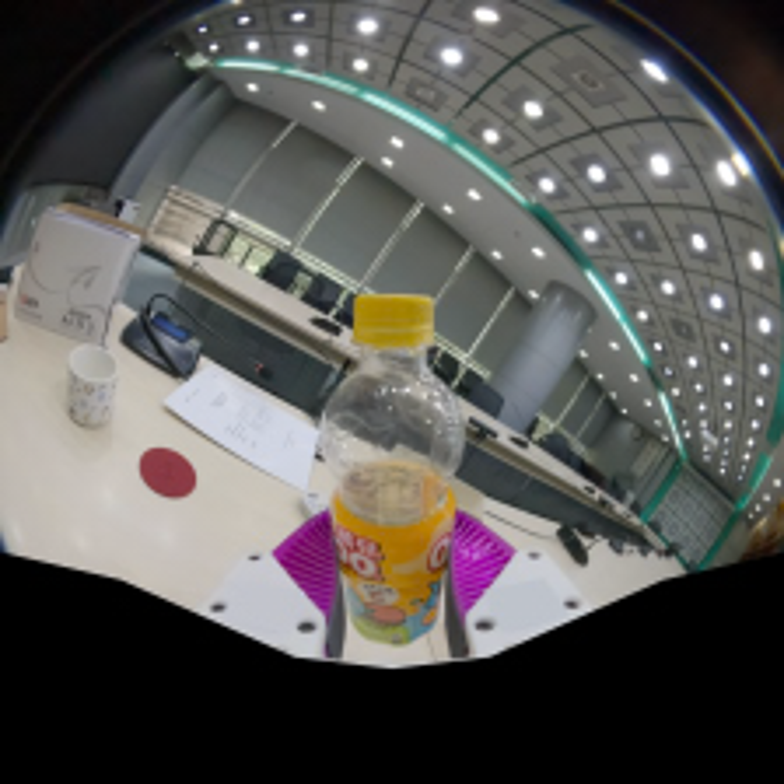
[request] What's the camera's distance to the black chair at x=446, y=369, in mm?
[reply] 6166 mm
